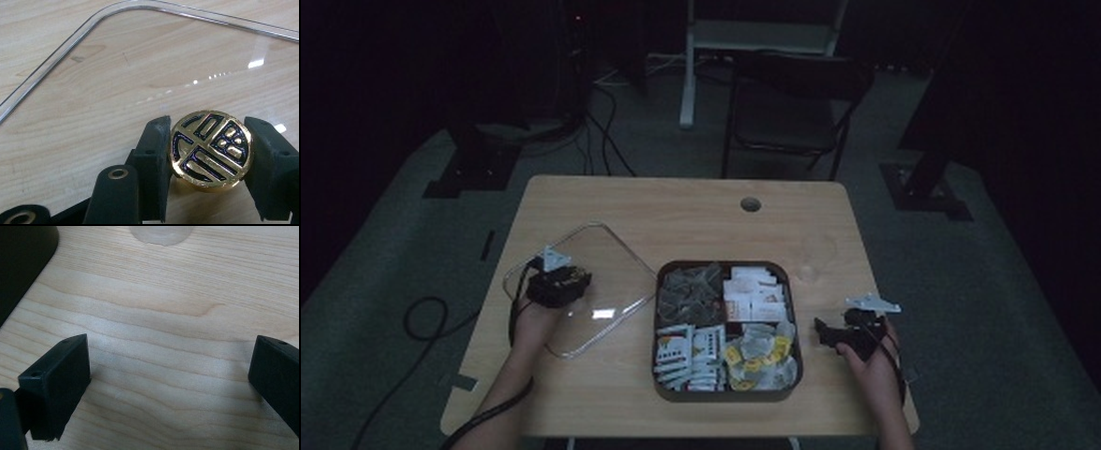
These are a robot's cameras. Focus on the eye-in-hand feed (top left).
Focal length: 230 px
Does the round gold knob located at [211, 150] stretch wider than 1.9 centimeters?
Yes

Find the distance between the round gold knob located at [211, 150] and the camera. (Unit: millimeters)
91 millimeters

